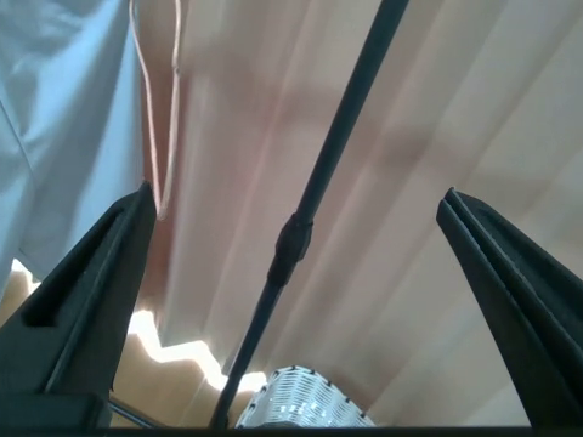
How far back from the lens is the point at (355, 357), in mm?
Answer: 878
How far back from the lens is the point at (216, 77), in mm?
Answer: 626
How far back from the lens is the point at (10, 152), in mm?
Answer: 504
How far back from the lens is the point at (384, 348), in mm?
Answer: 837
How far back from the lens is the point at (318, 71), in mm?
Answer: 574
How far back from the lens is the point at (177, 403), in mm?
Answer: 969
